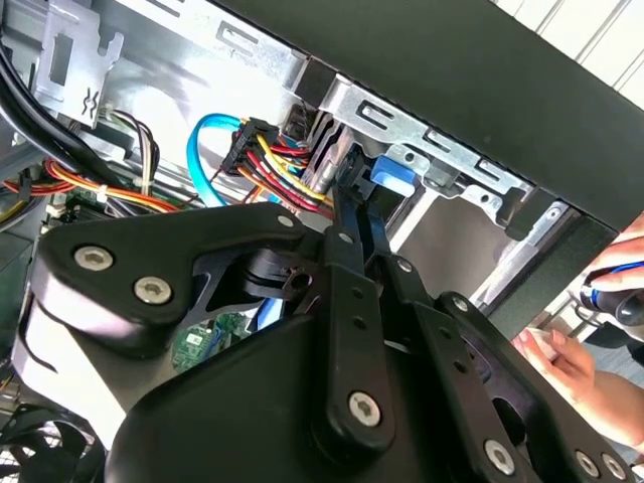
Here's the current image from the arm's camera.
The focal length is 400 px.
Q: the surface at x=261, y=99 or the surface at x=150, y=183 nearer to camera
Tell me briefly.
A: The nearer one is the surface at x=150, y=183.
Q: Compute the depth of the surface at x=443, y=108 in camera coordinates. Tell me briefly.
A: Roughly 12.1cm.
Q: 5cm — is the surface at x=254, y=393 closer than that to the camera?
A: no
